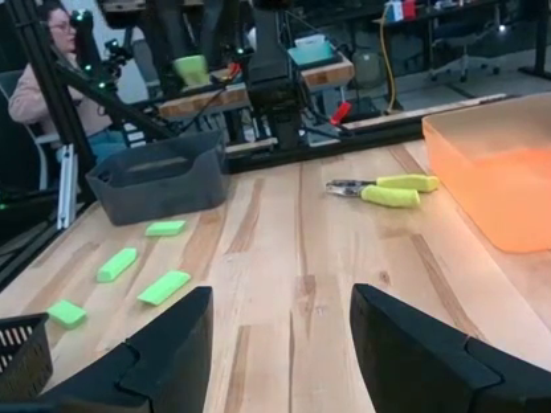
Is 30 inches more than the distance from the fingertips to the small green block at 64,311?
Yes.

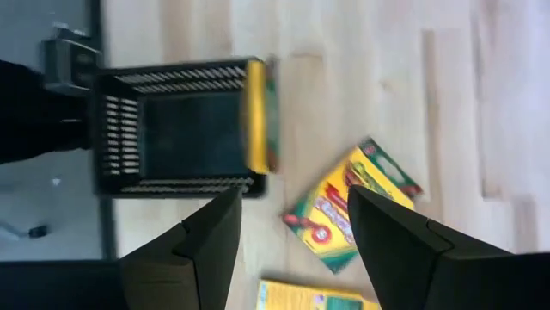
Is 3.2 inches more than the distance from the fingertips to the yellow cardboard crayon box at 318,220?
No.

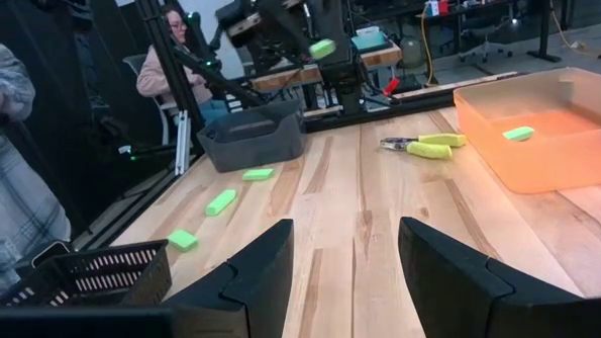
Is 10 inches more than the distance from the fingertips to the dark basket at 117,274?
No.

